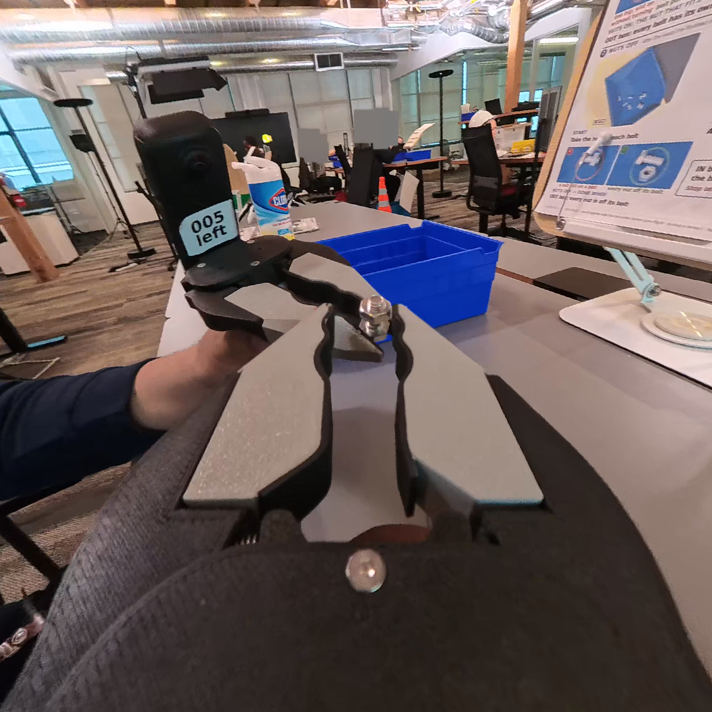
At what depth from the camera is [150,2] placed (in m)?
4.159

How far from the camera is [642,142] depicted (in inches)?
11.70

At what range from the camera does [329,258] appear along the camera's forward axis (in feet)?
0.711

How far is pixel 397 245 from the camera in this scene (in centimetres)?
58.7

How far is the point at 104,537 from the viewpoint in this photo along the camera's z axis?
60 mm

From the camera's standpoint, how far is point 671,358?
33.6cm

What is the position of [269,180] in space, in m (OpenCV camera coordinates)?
(-0.199, -0.414, 0.767)

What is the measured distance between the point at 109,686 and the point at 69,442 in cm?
32.7

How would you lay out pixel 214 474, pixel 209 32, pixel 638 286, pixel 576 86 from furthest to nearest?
pixel 209 32, pixel 638 286, pixel 576 86, pixel 214 474

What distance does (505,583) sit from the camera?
0.163ft

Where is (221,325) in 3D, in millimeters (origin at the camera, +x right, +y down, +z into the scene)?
(-74, -18, 188)

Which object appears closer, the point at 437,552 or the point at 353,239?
the point at 437,552

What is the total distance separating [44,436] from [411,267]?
0.378 meters

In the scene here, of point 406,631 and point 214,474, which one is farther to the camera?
point 214,474

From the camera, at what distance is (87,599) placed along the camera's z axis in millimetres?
53

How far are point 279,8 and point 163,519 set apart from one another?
6.843 meters

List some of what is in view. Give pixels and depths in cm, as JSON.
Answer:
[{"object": "white stand", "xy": [614, 328], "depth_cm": 39.6}, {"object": "blue bin", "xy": [441, 285], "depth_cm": 41.9}, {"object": "bolt", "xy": [373, 303], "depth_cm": 14.8}, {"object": "wipes canister", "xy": [267, 203], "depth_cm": 78.9}, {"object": "instruction board", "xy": [679, 112], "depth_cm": 26.9}]

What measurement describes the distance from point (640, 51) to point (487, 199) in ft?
9.102
